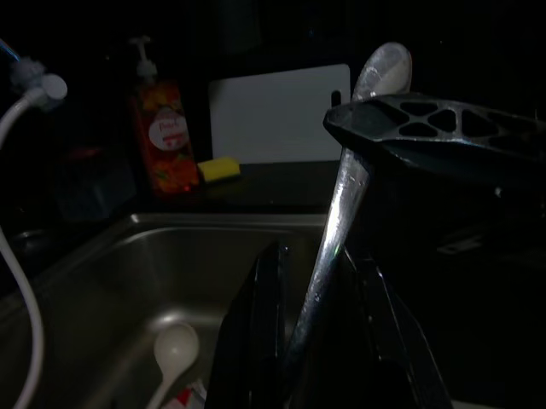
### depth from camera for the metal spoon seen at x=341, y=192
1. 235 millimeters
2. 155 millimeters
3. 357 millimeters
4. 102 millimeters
4. 102 millimeters

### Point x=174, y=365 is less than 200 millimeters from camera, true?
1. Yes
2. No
2. No

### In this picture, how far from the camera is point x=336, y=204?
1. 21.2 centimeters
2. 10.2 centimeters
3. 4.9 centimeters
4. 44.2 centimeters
2. 10.2 centimeters

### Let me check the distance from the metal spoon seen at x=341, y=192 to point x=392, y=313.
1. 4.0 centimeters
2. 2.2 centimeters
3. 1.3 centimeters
1. 4.0 centimeters

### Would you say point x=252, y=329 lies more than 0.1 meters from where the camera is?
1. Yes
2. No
2. No

